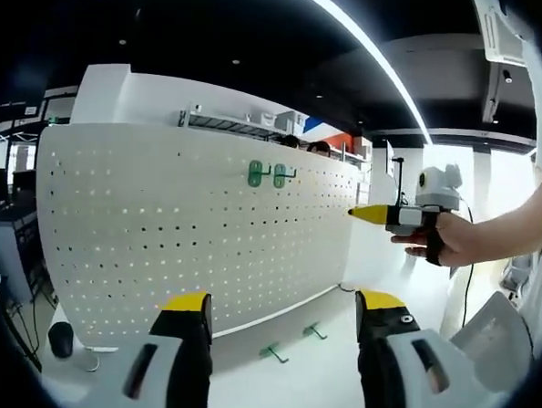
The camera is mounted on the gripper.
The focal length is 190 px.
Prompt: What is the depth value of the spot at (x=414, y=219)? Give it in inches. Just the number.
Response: 8.1

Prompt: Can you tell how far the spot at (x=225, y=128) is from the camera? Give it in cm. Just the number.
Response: 262.3

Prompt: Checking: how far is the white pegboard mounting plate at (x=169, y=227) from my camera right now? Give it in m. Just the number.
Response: 0.247

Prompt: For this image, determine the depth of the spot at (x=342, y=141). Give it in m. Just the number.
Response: 4.417

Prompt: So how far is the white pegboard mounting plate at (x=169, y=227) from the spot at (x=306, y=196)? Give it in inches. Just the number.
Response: 10.7

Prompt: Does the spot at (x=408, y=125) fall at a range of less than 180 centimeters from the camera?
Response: No.

